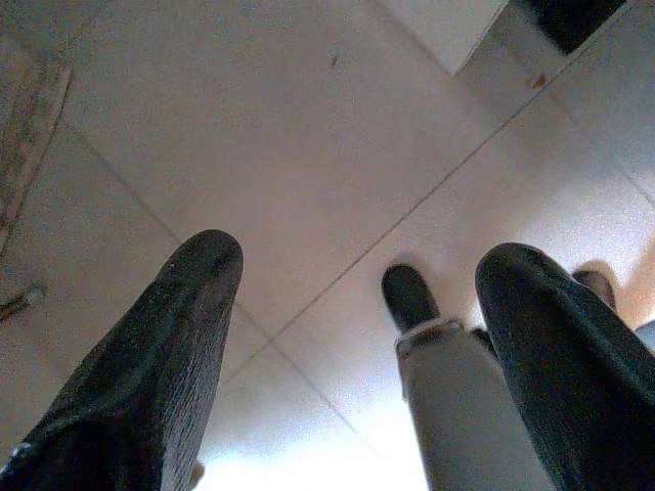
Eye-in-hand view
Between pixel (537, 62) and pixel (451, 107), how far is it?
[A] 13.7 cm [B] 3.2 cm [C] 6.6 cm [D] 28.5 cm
A

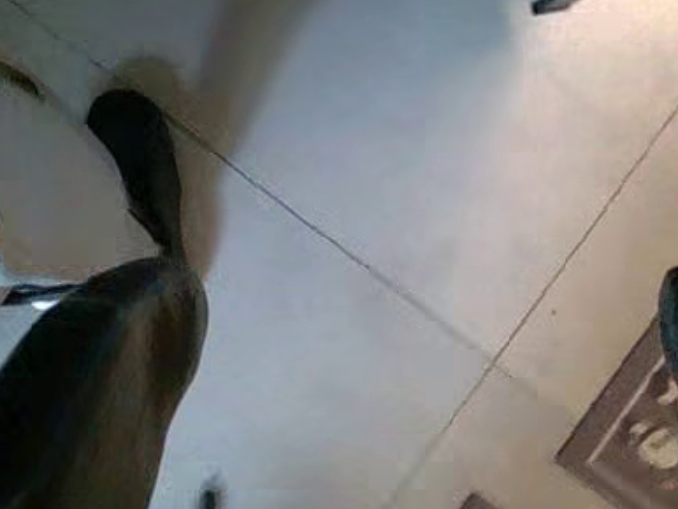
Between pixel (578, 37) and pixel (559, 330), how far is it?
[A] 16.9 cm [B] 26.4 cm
B

